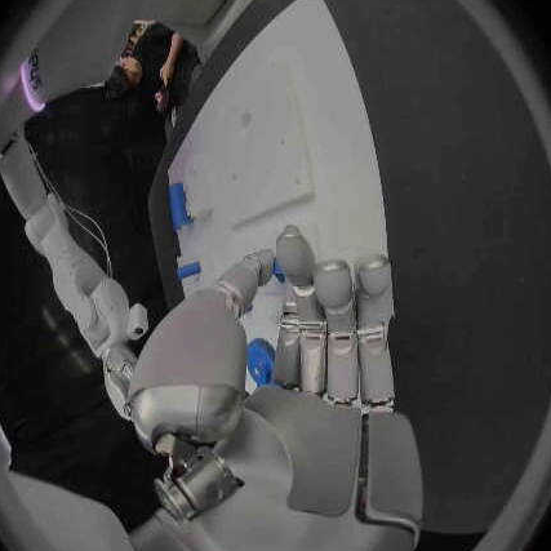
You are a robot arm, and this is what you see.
Q: Is the separation between point column 346, row 136 and the camera under 50 mm?
a: No
b: Yes
A: a
Q: Distance between point column 258, row 239 and point column 140, row 146 please
a: 6310 mm
b: 1384 mm
c: 13470 mm
d: 2956 mm
A: b
Q: what is distance of point column 285, row 185 to the camera
a: 589 mm
b: 69 mm
c: 288 mm
d: 141 mm
A: d
Q: Which object has the greater depth, point column 258, row 239 or point column 205, row 100?
a: point column 258, row 239
b: point column 205, row 100
A: b
